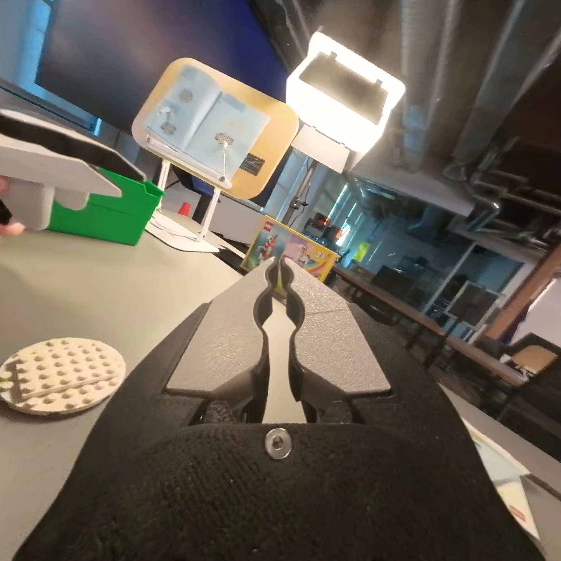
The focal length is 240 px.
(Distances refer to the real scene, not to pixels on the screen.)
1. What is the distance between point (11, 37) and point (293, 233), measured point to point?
Measured in 3D, the distance from point (11, 37) to point (293, 233) is 276.9 centimetres.
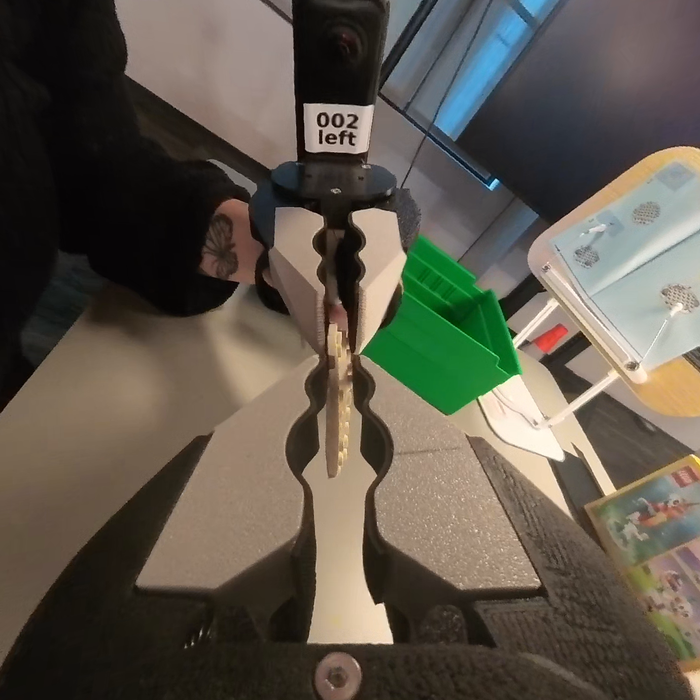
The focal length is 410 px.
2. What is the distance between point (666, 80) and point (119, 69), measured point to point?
Measured in 3D, the distance from point (666, 80) to point (119, 69) is 154.4 centimetres.
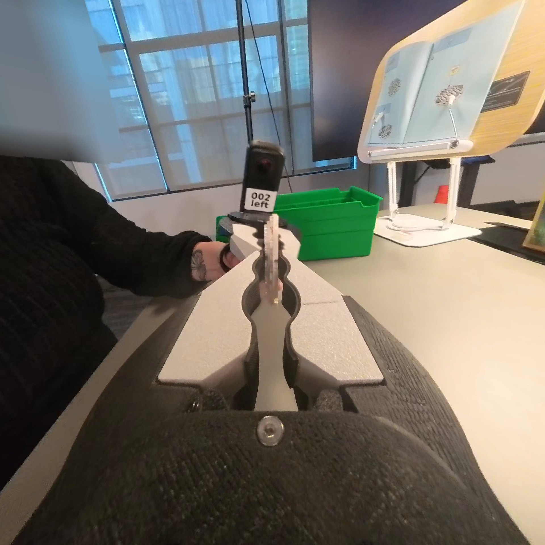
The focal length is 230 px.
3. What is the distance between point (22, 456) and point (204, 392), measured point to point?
Measured in 3D, the distance from point (22, 456) to point (204, 392) is 23.9 centimetres.
